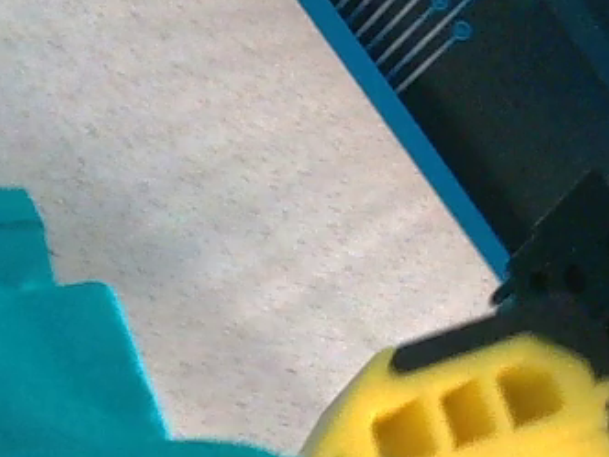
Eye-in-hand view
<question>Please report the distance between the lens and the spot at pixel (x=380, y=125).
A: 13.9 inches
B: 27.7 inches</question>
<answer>B: 27.7 inches</answer>
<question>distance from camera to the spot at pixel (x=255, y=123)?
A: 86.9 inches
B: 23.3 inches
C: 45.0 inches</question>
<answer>B: 23.3 inches</answer>
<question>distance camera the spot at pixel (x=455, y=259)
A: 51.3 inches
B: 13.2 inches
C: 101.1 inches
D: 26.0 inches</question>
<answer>D: 26.0 inches</answer>
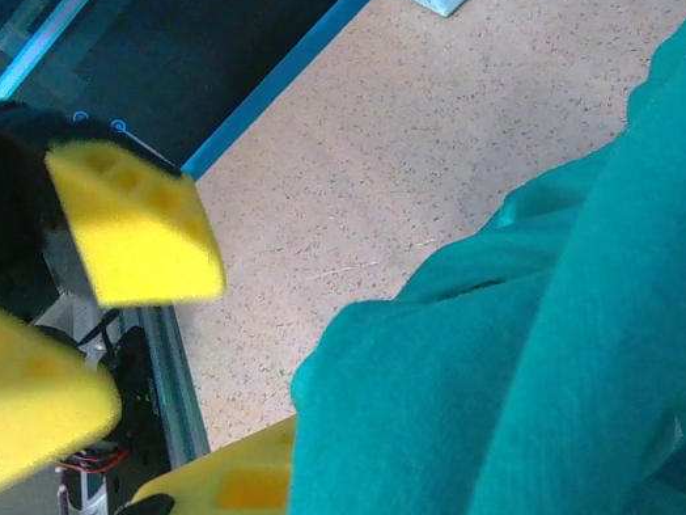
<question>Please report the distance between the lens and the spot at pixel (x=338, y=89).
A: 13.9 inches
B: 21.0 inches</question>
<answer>B: 21.0 inches</answer>
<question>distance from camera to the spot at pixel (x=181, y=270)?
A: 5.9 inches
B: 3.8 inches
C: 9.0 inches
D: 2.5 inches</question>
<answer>A: 5.9 inches</answer>
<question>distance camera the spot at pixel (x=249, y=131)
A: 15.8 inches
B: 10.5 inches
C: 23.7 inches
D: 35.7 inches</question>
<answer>C: 23.7 inches</answer>
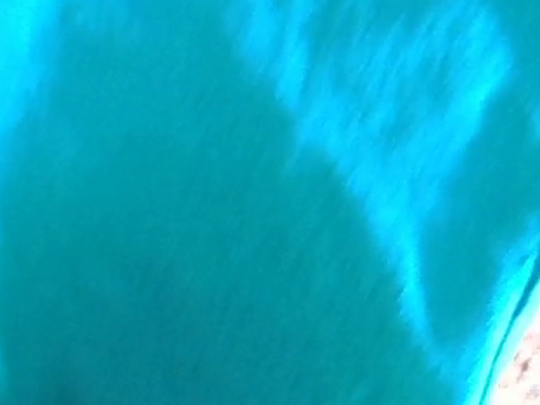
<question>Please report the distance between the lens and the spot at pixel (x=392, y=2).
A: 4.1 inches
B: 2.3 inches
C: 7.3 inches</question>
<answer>C: 7.3 inches</answer>
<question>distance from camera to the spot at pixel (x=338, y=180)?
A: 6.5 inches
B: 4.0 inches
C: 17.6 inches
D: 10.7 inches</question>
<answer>A: 6.5 inches</answer>
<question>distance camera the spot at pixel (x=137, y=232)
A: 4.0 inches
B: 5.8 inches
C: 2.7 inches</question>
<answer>B: 5.8 inches</answer>
